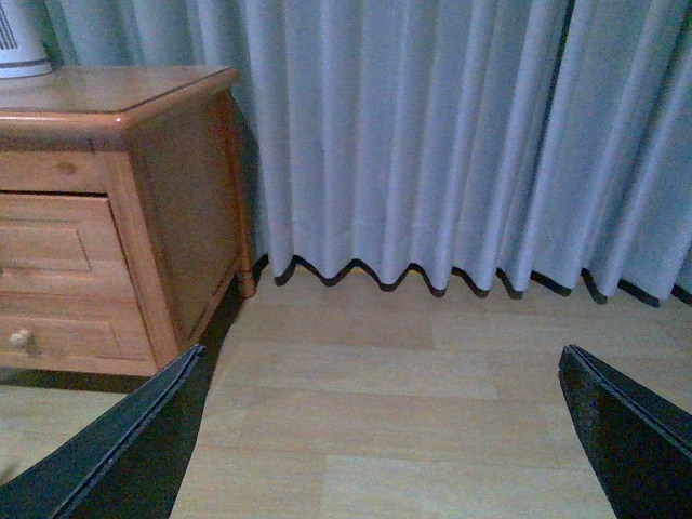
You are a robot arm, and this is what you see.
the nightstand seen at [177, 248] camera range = 64 cm
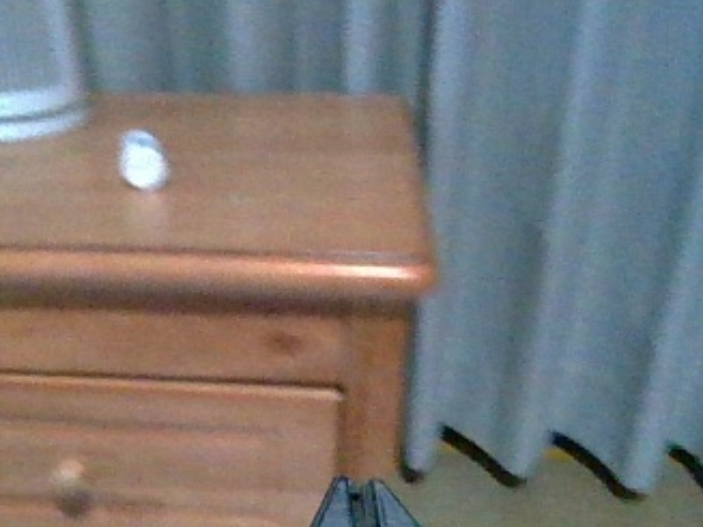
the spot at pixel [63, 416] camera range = 57 cm
